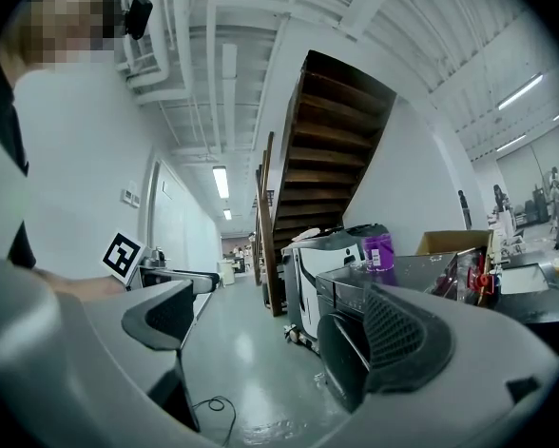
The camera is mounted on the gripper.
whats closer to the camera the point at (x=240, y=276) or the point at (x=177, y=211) The point at (x=177, y=211), it seems.
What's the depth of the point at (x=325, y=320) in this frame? About 0.63 m.
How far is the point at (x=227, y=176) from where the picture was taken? Around 2.64 m.
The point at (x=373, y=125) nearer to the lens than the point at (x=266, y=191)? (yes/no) yes
